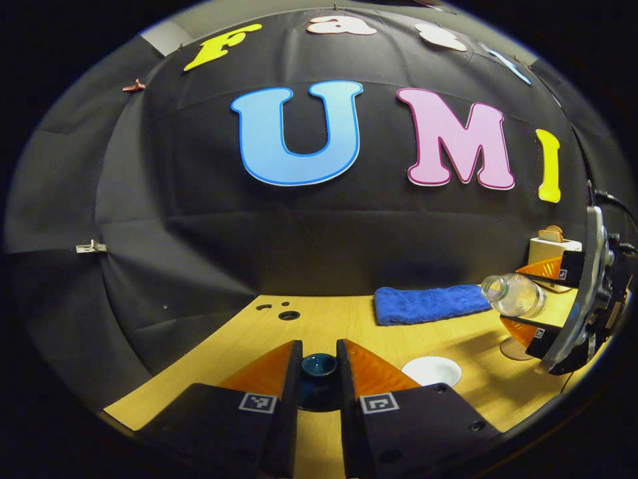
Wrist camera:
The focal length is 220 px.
Tell me the distance from the viewpoint to the spot at (405, 119).
A. 0.920 m
B. 0.606 m
C. 0.399 m
-> C.
Which sits further from the lens, the spot at (472, 350) or the spot at (180, 265)?
A. the spot at (180, 265)
B. the spot at (472, 350)
-> A.
Is the spot at (329, 352) in front of the spot at (234, 91), as seen from the camera?
A. No
B. Yes
-> B.
Along the viewing direction, how far away is the spot at (288, 335)?
A. 0.788 m
B. 0.402 m
-> B.
At what distance from the camera does the spot at (225, 334) appear?
A. 0.391 m
B. 0.791 m
C. 0.193 m
D. 0.095 m
-> A.
